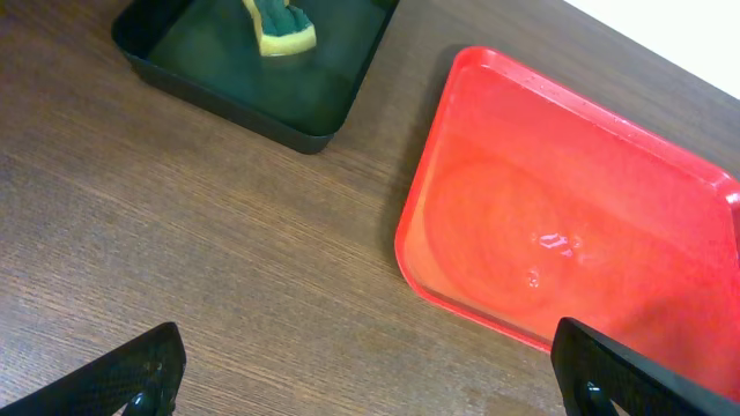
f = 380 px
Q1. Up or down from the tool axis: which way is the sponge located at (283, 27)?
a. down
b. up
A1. b

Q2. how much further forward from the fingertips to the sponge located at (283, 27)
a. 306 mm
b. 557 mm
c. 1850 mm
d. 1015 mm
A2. a

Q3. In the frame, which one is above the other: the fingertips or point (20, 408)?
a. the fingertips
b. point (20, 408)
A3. a

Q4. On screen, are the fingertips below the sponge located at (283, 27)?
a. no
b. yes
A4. b

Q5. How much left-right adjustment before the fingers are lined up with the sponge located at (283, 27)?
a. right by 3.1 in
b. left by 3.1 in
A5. b

